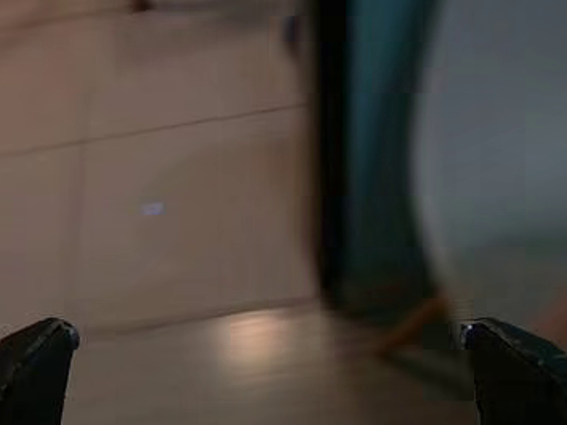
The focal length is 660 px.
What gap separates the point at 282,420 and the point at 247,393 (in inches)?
2.47

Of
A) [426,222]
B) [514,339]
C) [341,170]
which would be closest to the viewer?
[514,339]

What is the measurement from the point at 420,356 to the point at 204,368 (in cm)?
30.6

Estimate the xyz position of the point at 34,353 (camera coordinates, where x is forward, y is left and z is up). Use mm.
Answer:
(88, 35, -20)

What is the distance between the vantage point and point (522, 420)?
0.299ft

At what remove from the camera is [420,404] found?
883 millimetres

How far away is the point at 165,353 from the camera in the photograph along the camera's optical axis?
37.17 inches

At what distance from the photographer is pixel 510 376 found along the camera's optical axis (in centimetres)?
9.7

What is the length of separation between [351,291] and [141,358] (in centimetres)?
32.4

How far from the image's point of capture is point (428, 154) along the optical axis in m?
0.580

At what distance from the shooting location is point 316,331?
0.959 m

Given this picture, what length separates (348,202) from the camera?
84.9cm

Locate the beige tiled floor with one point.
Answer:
(170, 191)

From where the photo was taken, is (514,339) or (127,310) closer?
(514,339)

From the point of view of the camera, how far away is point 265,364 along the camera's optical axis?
92.4 cm

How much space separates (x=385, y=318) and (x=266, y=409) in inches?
8.86

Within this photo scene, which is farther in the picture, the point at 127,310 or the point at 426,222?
the point at 127,310

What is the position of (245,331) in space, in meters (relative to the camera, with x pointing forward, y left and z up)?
(0.963, 0.056, -0.176)
